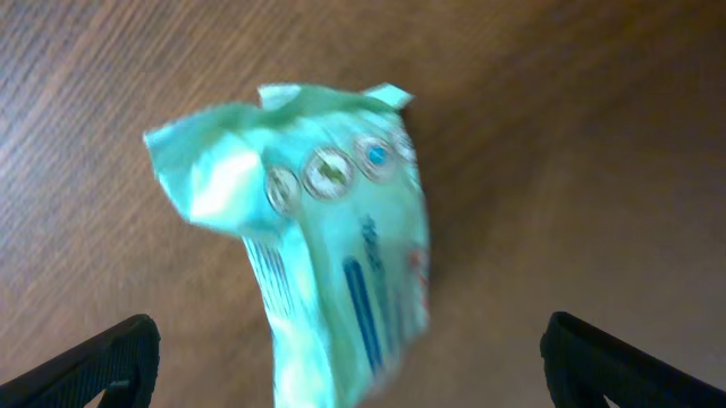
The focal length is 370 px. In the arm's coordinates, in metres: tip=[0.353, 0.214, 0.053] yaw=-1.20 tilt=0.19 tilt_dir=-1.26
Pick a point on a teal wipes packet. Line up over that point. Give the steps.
Teal wipes packet: at (288, 173)
Going straight down, the gripper lands at: (351, 296)
Gap right in the picture ≈ -0.015 m
Gap up in the picture ≈ 0.039 m
Picture right, in the arm's axes = (cos(yaw), sin(yaw)) = (cos(-1.20), sin(-1.20)) = (0.362, -0.932)
Picture up, in the arm's axes = (-sin(yaw), cos(yaw)) = (0.932, 0.362)
Move = gap right · picture right + gap up · picture up = -0.015 · (0.362, -0.932) + 0.039 · (0.932, 0.362) = (0.031, 0.028) m
New position = tip + move = (0.353, 0.214) + (0.031, 0.028) = (0.384, 0.242) m
Length of the move = √(0.031² + 0.028²) = 0.042 m
Lined up before moving (within 0.02 m)? 0.042 ≥ 0.02, so no
